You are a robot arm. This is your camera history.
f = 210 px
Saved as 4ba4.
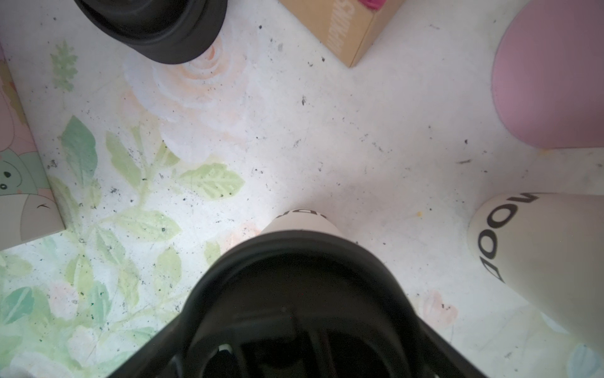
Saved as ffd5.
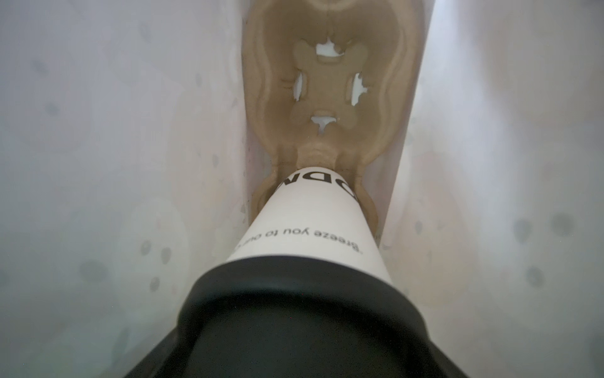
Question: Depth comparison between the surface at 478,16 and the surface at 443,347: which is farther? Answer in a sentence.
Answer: Of the surface at 478,16 and the surface at 443,347, the more distant from the viewpoint is the surface at 443,347.

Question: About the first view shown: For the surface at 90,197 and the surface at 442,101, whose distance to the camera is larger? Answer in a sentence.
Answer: Between the surface at 90,197 and the surface at 442,101, the more distant from the lens is the surface at 90,197.

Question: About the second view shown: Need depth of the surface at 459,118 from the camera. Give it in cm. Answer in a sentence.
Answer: The surface at 459,118 appears at a camera distance of 17.6 cm.

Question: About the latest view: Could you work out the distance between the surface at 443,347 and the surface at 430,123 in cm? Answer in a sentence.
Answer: The Euclidean distance from the surface at 443,347 to the surface at 430,123 measures 25.2 cm.

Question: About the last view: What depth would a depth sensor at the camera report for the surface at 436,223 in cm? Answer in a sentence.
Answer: The distance between the lens and the surface at 436,223 is 20.8 cm.

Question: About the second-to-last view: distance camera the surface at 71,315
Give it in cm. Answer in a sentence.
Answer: The range from the camera to the surface at 71,315 is 20.9 cm.

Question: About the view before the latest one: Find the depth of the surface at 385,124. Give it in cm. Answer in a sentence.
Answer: By my estimate, the surface at 385,124 is 16.4 cm from the camera.

